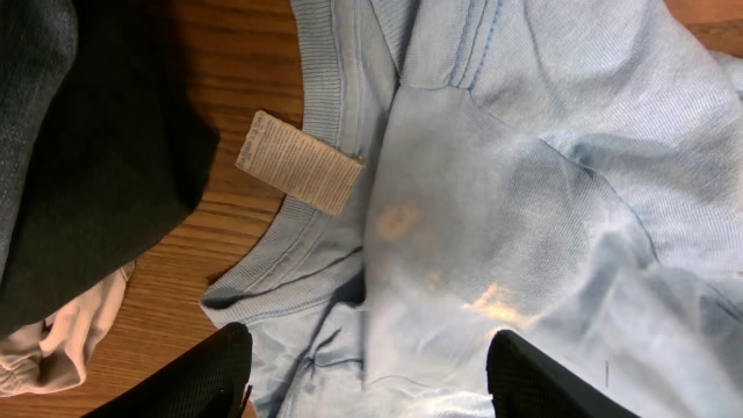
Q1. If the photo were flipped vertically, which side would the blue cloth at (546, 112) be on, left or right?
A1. right

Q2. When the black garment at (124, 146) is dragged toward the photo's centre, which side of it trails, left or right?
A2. left

